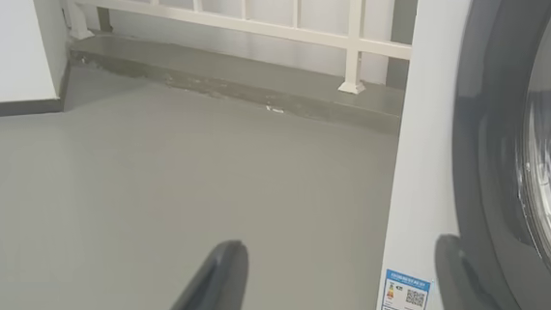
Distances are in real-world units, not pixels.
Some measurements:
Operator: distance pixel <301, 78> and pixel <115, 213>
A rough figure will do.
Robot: roughly 724 millimeters
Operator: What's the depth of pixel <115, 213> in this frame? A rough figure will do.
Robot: Roughly 1031 millimeters from the viewpoint.
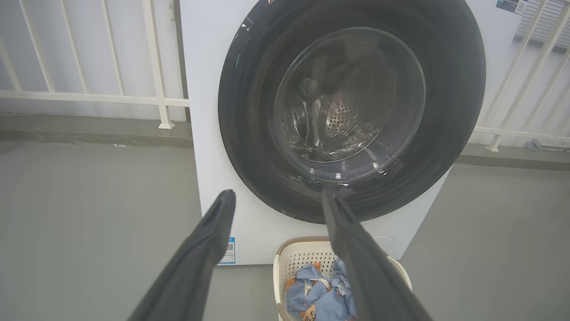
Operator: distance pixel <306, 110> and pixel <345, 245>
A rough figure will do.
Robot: roughly 390 millimeters
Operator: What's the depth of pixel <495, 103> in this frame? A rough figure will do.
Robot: Roughly 1213 millimeters from the viewpoint.
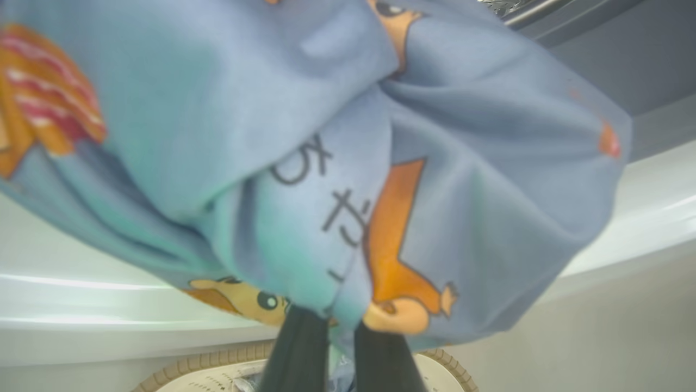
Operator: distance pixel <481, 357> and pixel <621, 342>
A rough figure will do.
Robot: roughly 316 millimeters
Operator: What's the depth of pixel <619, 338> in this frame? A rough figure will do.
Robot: Roughly 457 millimeters from the viewpoint.
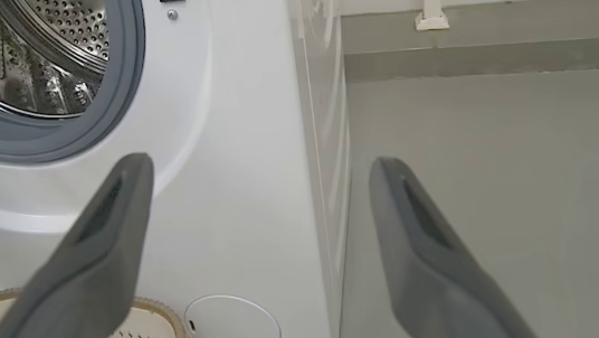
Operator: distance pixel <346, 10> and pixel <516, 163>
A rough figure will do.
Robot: roughly 573 millimeters
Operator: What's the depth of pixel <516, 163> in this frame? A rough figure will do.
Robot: Roughly 938 millimeters from the viewpoint.
